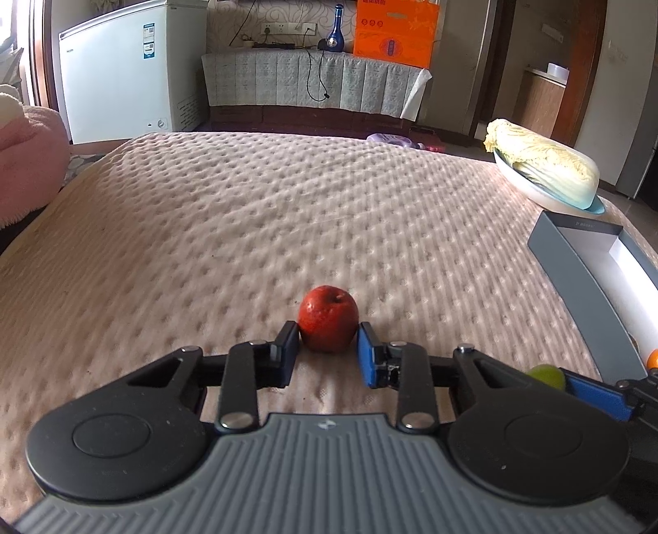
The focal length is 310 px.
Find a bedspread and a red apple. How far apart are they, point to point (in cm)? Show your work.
Bedspread: pixel (202, 240), depth ~ 22.9 cm
Red apple: pixel (327, 319), depth ~ 14.2 cm
Gap in the image plane ~ 10.8 cm
Depth gap = 22.9 - 14.2 = 8.7 cm
Total distance = sqrt(gap in the image plane**2 + depth gap**2) = sqrt(10.8**2 + 8.7**2) = 13.9 cm
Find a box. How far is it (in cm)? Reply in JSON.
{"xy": [394, 30], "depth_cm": 120.2}
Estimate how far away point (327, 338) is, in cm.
14.5
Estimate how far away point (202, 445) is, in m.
0.050
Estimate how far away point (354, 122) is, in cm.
155.7
